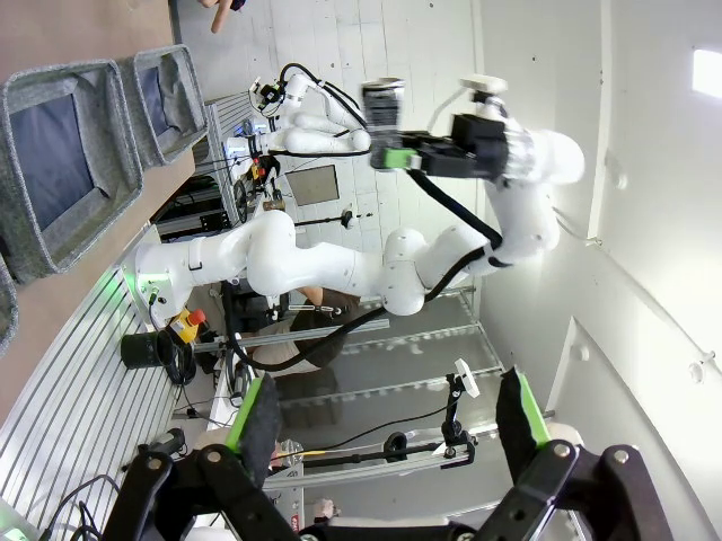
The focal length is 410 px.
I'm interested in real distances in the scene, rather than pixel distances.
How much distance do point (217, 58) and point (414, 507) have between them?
419.3cm

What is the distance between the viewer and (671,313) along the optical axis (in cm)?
161.3

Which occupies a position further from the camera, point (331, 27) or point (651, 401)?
point (331, 27)

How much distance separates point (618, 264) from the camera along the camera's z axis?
2044mm

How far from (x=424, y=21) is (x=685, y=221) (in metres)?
3.046

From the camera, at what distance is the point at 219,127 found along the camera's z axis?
1.863 m

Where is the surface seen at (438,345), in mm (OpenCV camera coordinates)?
(726, 674, 3920)

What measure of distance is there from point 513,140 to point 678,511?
225.4cm

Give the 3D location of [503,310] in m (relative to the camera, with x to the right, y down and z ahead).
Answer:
(1.314, 0.320, 3.693)

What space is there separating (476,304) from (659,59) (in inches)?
125.67

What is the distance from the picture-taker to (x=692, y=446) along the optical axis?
1372 millimetres

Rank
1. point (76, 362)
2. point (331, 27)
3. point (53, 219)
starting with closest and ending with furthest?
point (53, 219) → point (76, 362) → point (331, 27)

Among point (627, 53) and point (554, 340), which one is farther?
point (554, 340)

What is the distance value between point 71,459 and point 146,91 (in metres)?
0.719

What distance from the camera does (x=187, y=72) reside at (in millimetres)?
787

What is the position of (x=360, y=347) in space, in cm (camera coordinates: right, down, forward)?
(-3.4, 68.6, 390.1)

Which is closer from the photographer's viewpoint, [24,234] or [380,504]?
[24,234]

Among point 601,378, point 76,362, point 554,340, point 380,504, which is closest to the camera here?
point 76,362

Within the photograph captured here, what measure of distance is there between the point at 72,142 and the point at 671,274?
2247mm

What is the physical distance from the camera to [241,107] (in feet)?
7.755

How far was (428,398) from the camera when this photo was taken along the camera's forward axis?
3406 mm

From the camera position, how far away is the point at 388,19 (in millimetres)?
3352

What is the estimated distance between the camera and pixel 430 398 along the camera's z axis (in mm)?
3406
